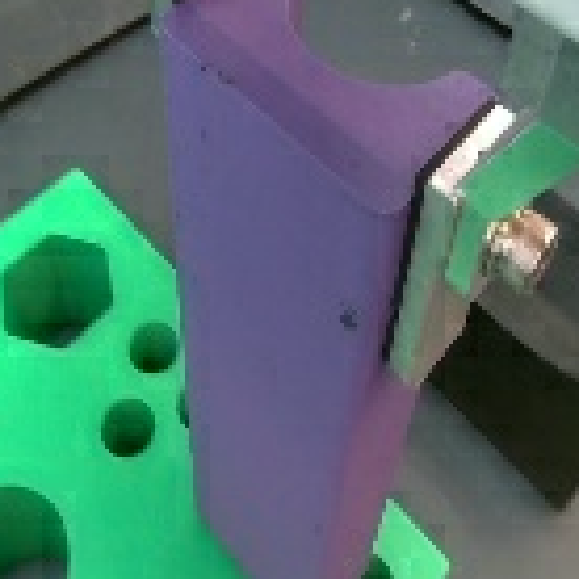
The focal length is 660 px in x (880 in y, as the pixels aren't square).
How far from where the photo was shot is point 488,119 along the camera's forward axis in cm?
12.1

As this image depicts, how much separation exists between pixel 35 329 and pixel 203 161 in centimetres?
22.3

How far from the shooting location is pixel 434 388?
0.345 m

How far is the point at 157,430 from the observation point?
0.863 feet

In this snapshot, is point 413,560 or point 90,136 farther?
point 90,136

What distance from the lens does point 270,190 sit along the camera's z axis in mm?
126

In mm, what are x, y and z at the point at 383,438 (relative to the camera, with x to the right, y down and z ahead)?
(24, 28, 165)

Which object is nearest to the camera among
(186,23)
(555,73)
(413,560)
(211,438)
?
(555,73)

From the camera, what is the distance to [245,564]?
0.227 m

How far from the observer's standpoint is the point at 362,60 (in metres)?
0.480

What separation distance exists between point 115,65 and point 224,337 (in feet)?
1.104

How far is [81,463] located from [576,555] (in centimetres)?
22.4

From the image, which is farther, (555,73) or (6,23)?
(6,23)

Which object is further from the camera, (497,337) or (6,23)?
(6,23)

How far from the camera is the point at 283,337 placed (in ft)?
0.476

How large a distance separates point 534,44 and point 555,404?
0.219 meters

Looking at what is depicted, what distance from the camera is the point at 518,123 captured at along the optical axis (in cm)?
10.1

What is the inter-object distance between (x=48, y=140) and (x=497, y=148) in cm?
36.7

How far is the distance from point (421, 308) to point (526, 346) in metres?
0.187

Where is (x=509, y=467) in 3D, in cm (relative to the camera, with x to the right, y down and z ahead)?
(10.8, 6.6, 32.3)

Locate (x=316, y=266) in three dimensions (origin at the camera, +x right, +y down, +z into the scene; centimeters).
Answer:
(0.5, -0.3, 12.5)

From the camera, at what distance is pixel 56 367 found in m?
0.275

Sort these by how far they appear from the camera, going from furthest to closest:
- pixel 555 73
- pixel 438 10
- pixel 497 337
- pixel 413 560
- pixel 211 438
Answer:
pixel 438 10
pixel 497 337
pixel 413 560
pixel 211 438
pixel 555 73
